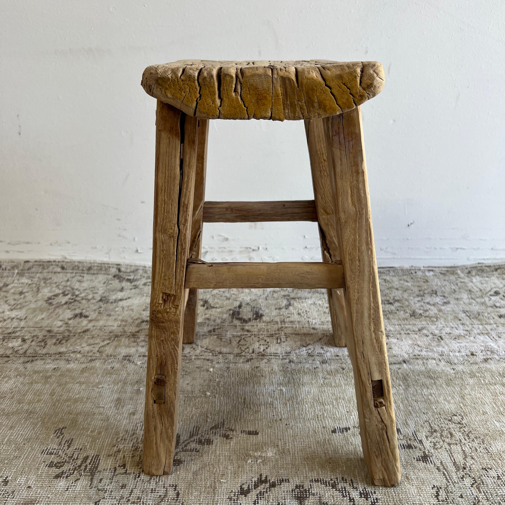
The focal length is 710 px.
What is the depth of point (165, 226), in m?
0.87
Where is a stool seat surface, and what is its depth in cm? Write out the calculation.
Position in the image: (263, 88)
Endpoints: (144, 88), (382, 86)
Apparent size = sqrt((382 - 144)^2 + (88 - 86)^2) = 238 px
Physical size ≈ 26.8 cm
Distance = focal length * physical size / apparent size = 710 * 26.8 / 238 = 79.9 cm
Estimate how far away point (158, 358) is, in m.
0.90
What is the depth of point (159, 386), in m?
0.91
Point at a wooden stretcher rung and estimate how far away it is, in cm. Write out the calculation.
Position in the image: (264, 275)
Endpoints: (186, 275), (343, 275)
Apparent size = 343 - 186 = 157 px
Physical size ≈ 19.8 cm
Distance = focal length * physical size / apparent size = 710 * 19.8 / 157 = 89.5 cm
